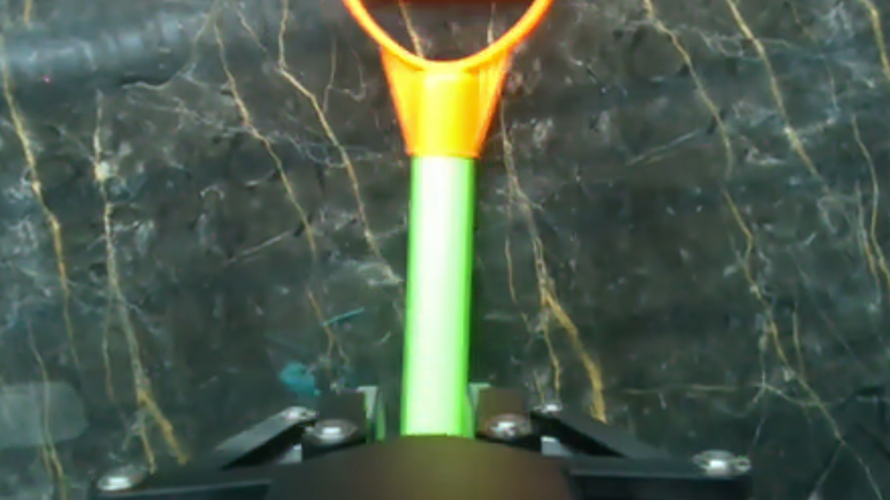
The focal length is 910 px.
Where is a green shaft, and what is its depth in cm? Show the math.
Position in the image: (441, 203)
Edge pixels: (407, 295), (470, 296)
Size in pixels = sqrt((470 - 407)^2 + (296 - 295)^2) = 63 px
Real size: about 1.9 cm
Depth = focal length * real size / size in pixels = 910 * 1.9 / 63 = 27.4 cm
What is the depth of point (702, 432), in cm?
30.7
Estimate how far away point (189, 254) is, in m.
0.326
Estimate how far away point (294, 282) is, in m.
0.322
